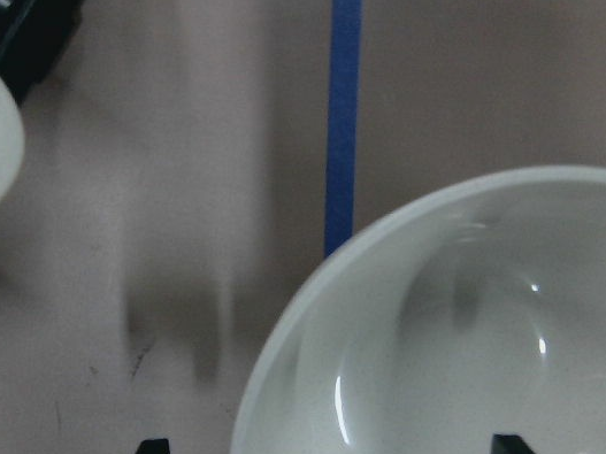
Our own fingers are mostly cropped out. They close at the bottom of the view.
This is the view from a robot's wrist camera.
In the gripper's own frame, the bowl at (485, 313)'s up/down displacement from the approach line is three centimetres up.
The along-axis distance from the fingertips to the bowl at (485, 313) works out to four centimetres.
